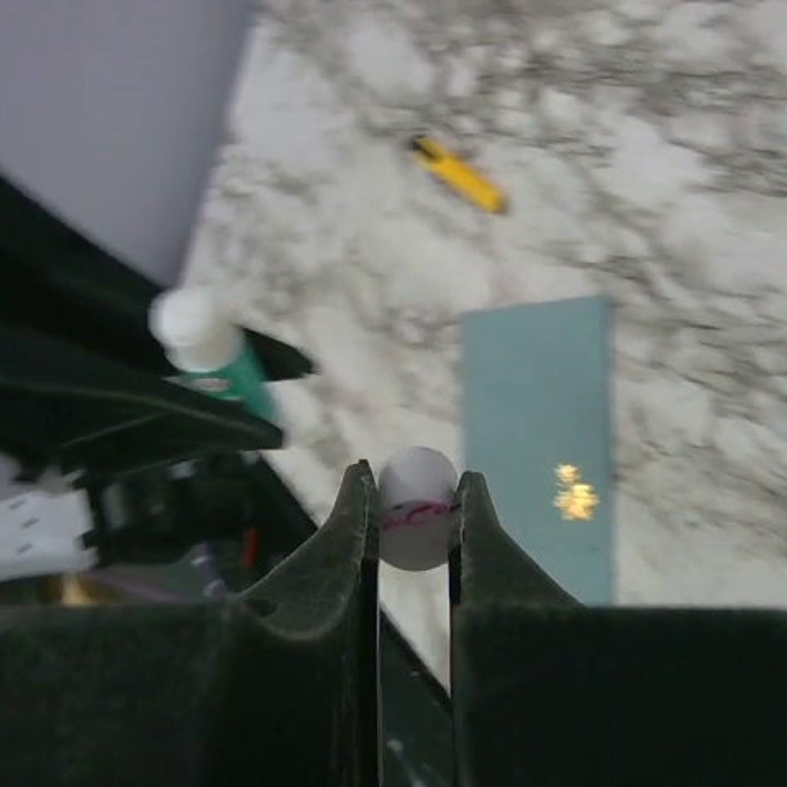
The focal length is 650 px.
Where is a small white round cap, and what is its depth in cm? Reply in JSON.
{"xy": [417, 505], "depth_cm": 13.4}
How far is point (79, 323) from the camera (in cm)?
19.7
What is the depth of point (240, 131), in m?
0.626
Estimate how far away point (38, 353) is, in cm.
18.3
